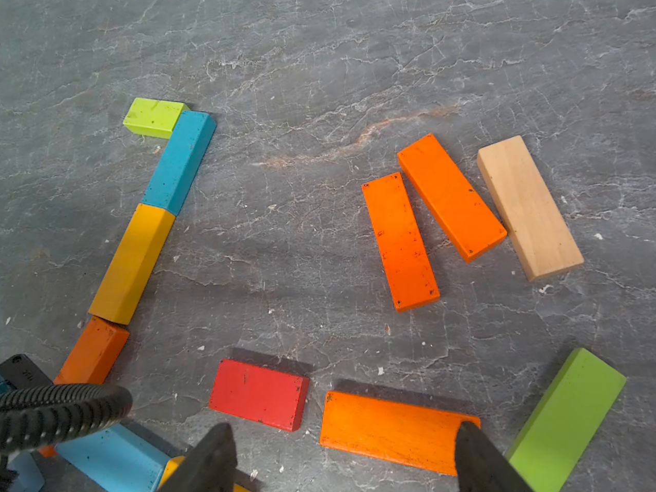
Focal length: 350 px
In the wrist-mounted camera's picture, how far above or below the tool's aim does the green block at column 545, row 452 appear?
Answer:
The green block at column 545, row 452 is 8.0 centimetres down.
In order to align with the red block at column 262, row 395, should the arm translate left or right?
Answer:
Confirmed: left.
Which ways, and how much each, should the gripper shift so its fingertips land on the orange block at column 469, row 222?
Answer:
Head 8.0 centimetres right, 0.3 centimetres up and 15.1 centimetres forward.
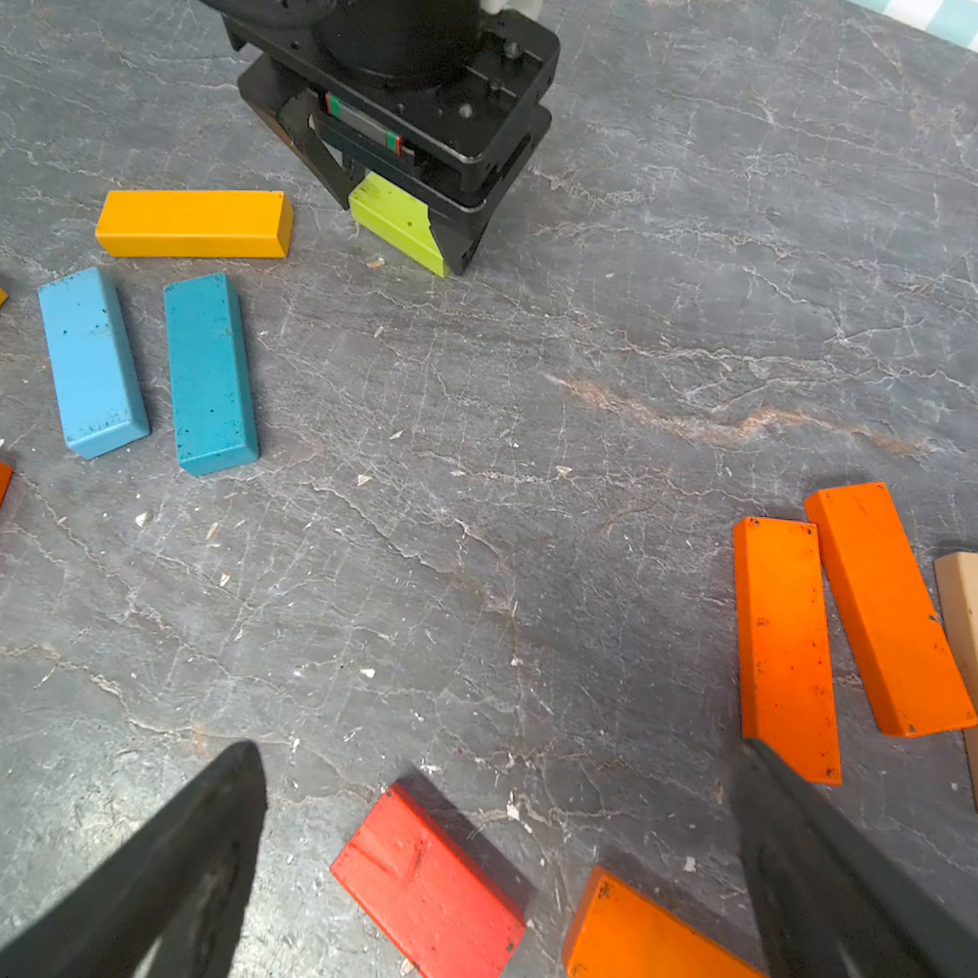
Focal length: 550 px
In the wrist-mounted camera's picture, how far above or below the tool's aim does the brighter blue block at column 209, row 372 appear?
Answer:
The brighter blue block at column 209, row 372 is 1.7 centimetres up.
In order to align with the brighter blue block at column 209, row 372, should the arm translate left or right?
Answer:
Confirmed: left.
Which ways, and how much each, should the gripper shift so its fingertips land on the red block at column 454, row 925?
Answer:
Head 1.5 centimetres left, 11.2 centimetres down and 3.4 centimetres forward.
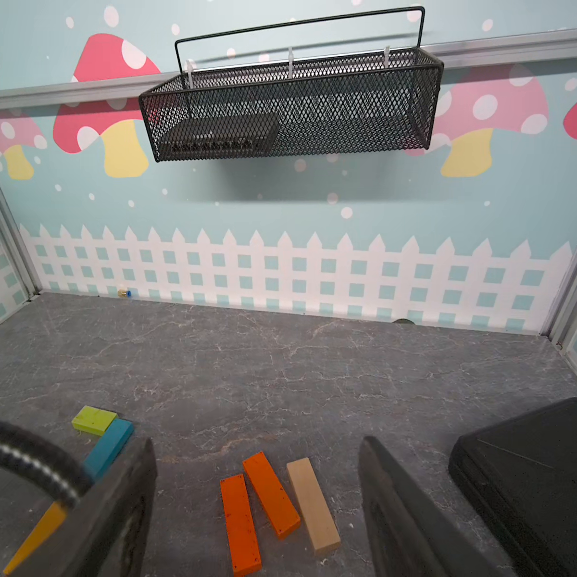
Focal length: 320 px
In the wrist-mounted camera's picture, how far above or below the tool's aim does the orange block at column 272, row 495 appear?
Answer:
The orange block at column 272, row 495 is 29.4 centimetres down.
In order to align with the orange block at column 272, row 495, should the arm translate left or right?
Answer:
Confirmed: right.
